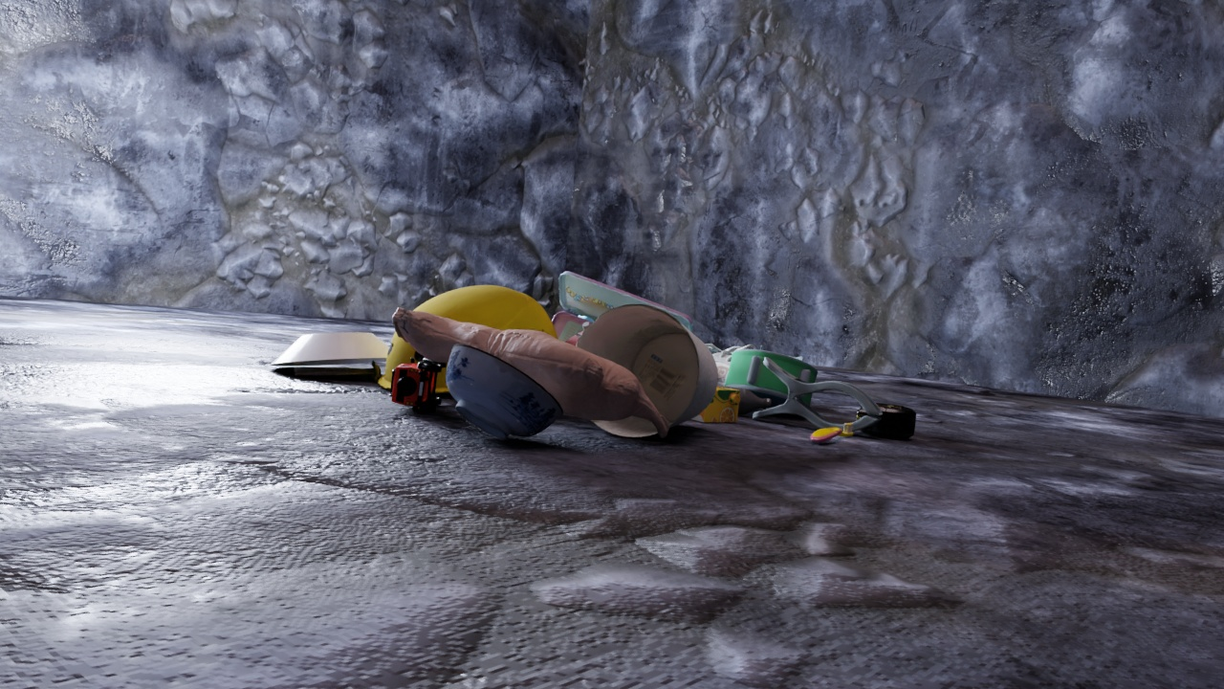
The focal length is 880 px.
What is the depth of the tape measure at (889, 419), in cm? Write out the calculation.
Opposite edges: (862, 429), (912, 435)
Real span parallel to the image plane ≈ 6.5 cm
Span in the image = sqrt((912 - 862)^2 + (435 - 429)^2) = 50 px
Depth = focal length * real span / span in the image = 880 * 6.5 / 50 = 114.4 cm
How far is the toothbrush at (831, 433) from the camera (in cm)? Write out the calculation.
Opposite edges: (809, 438), (852, 430)
Real span parallel to the image plane ≈ 5.0 cm
Span in the image = sqrt((852 - 809)^2 + (438 - 430)^2) = 44 px
Depth = focal length * real span / span in the image = 880 * 5.0 / 44 = 100.0 cm
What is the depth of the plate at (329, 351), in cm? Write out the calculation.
Opposite edges: (273, 360), (387, 353)
Real span parallel to the image plane ≈ 15.4 cm
Span in the image = sqrt((387 - 273)^2 + (360 - 353)^2) = 114 px
Depth = focal length * real span / span in the image = 880 * 15.4 / 114 = 118.9 cm
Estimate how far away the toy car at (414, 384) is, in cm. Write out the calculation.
Opposite edges: (423, 357), (423, 412)
Real span parallel to the image plane ≈ 5.8 cm
Span in the image = 412 - 357 = 55 px
Depth = focal length * real span / span in the image = 880 * 5.8 / 55 = 92.8 cm
